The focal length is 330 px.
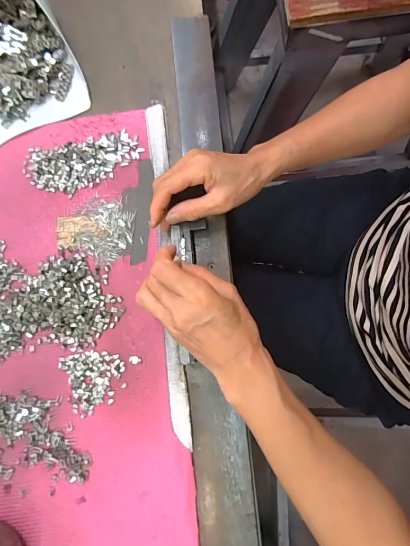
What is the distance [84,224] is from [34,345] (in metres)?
0.144

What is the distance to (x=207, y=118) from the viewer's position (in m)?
0.385

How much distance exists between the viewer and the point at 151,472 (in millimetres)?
372

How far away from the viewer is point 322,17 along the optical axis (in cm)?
42.8

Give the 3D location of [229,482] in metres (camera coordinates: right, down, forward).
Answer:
(0.026, 0.214, 0.374)

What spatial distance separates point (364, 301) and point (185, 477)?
29.1cm

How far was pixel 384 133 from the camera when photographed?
0.353 metres

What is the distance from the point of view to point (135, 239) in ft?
1.255

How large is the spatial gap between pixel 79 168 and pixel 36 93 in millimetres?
118

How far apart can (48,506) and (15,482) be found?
43 mm

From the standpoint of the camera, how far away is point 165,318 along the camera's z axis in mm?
298

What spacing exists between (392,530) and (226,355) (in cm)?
17.4

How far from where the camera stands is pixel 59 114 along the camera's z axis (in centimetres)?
40.6

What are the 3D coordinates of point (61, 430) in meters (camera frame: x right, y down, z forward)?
(-0.151, 0.163, 0.380)

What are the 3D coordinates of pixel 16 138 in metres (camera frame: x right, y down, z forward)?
(-0.234, -0.169, 0.402)

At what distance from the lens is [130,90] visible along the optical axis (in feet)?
1.332

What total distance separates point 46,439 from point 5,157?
327 millimetres

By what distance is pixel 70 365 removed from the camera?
38.0 cm
